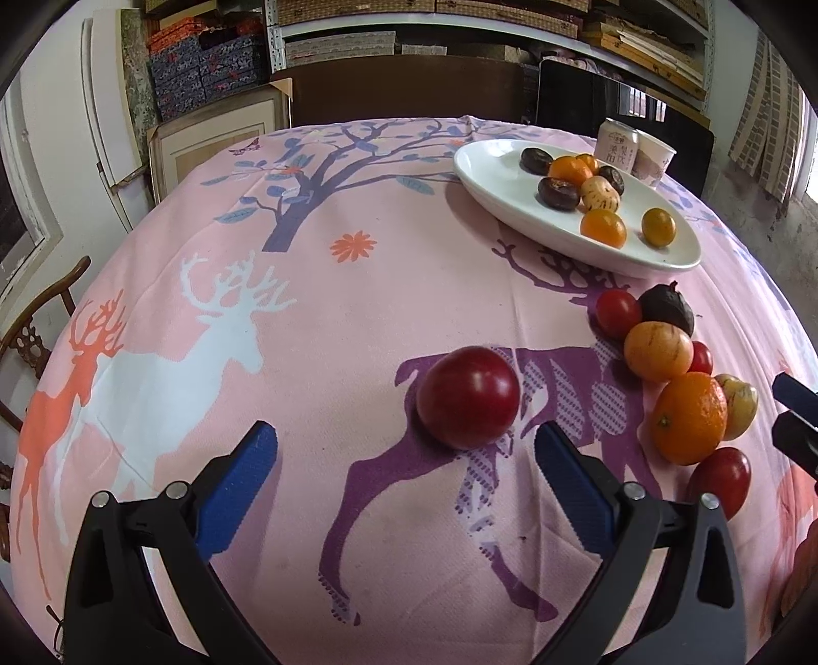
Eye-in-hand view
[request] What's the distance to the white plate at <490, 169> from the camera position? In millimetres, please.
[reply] roughly 287 millimetres
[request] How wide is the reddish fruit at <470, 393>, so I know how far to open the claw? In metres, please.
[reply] roughly 0.039 metres
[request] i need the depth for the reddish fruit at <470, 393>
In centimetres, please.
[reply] roughly 10.6 centimetres
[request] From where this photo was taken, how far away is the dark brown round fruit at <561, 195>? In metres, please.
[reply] roughly 0.235 metres
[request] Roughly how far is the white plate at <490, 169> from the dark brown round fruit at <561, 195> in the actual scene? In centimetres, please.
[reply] roughly 8.7 centimetres
